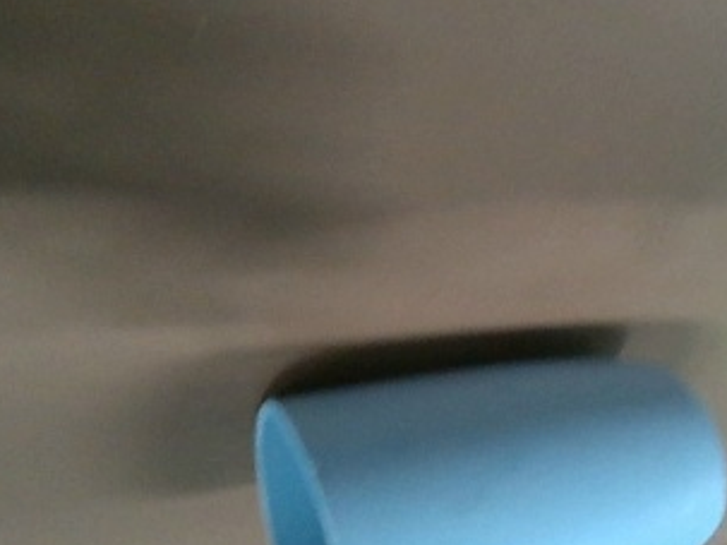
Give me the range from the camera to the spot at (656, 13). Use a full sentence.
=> In camera coordinates, the spot at (656, 13) has a depth of 14.6 centimeters.
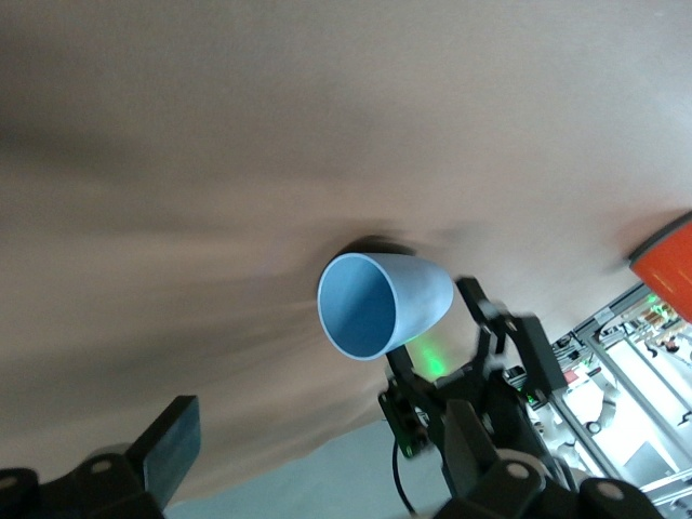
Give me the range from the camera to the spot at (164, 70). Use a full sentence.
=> In camera coordinates, the spot at (164, 70) has a depth of 15.4 centimeters.
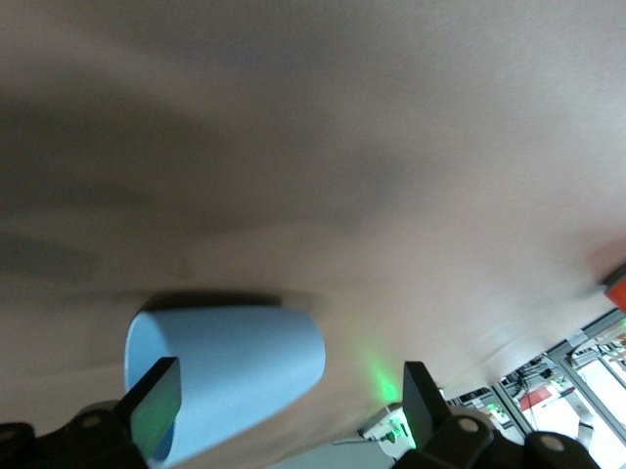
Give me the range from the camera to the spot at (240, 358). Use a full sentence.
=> In camera coordinates, the spot at (240, 358) has a depth of 20.4 centimeters.
